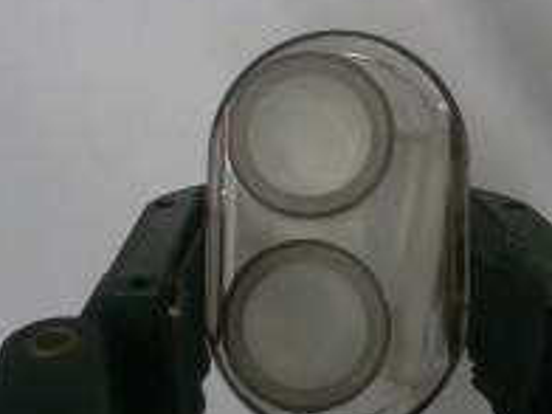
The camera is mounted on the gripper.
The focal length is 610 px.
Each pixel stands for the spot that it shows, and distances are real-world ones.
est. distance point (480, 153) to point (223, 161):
13 centimeters
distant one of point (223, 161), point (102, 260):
point (102, 260)
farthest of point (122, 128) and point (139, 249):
point (122, 128)
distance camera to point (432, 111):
8 centimeters
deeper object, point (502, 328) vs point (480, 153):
point (480, 153)
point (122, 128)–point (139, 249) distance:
13 centimeters
